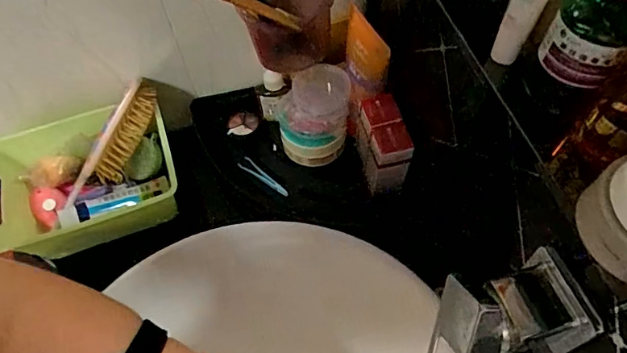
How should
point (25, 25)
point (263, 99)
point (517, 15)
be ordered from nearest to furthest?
point (517, 15) → point (25, 25) → point (263, 99)

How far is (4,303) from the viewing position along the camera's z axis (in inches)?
10.77

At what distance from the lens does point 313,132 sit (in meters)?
0.522

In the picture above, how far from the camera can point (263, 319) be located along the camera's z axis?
1.549 feet

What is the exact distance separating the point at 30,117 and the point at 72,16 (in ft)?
0.467

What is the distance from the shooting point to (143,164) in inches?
21.42

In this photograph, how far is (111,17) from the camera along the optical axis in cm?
45.9

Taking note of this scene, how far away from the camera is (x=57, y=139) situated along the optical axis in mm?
527

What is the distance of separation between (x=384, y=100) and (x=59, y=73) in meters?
0.348

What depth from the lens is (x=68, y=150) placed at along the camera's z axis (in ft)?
1.776

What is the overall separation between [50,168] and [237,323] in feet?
0.892

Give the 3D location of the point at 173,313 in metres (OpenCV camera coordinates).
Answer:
(-0.139, 0.136, 0.461)

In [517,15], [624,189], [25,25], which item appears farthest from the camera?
[25,25]

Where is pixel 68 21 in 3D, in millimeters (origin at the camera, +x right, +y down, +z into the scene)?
(-237, -150, 447)

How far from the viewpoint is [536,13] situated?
0.888ft

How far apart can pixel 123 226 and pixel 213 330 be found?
145 mm

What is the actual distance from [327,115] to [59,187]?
1.061ft

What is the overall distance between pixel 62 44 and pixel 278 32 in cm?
22.1

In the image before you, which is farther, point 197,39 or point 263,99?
point 263,99

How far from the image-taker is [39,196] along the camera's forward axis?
20.96 inches

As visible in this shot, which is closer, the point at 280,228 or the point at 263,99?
the point at 280,228

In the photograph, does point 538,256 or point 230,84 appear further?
point 230,84

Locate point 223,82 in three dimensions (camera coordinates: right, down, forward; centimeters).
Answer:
(-11.0, -11.5, 56.4)
